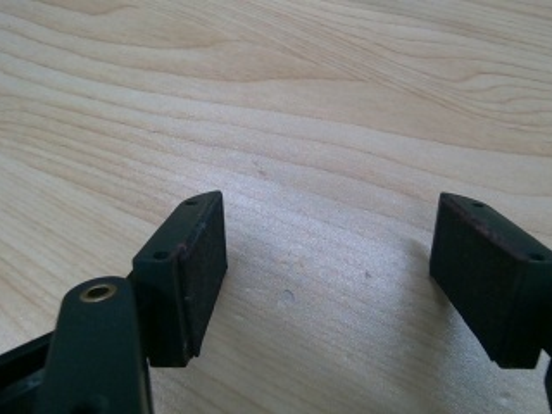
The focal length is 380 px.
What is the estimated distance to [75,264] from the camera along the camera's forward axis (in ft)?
0.392

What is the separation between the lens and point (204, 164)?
0.134 meters

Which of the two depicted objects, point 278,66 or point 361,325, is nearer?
point 361,325

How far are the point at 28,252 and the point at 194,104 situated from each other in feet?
0.248

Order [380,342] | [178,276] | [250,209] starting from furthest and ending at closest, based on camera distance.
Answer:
[250,209], [380,342], [178,276]

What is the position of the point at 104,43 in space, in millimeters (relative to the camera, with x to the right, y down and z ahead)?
(-74, -71, 166)

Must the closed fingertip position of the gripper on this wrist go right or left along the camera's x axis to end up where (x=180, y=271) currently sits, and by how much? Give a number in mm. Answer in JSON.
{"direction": "left", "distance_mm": 33}

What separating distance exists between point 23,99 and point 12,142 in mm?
21

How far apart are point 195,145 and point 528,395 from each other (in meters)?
0.128

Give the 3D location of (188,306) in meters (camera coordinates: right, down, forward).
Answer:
(-0.016, 0.018, 0.070)

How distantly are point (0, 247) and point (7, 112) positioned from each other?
0.058 m

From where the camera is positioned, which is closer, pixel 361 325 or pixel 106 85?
pixel 361 325

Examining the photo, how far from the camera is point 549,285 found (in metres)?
0.063

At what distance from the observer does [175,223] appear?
0.261 feet

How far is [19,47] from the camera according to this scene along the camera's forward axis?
0.550 feet

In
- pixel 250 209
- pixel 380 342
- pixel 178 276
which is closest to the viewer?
pixel 178 276

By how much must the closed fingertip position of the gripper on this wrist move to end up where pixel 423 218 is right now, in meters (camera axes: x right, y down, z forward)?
(0.033, -0.003, 0.009)

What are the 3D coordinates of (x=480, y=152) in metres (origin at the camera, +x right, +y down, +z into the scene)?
(0.074, -0.020, 0.131)

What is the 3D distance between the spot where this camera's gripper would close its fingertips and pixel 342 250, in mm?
10

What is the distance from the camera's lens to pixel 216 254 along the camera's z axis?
88 mm

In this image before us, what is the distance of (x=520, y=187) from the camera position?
4.86 inches

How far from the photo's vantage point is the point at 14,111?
15.1 centimetres

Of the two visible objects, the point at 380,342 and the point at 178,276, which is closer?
the point at 178,276

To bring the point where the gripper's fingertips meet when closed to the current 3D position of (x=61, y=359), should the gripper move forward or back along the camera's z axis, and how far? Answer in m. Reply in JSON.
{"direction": "back", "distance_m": 0.061}

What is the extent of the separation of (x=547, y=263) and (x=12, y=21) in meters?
0.222

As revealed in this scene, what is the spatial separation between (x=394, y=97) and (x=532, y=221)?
67 mm

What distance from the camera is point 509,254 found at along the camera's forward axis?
0.065 m
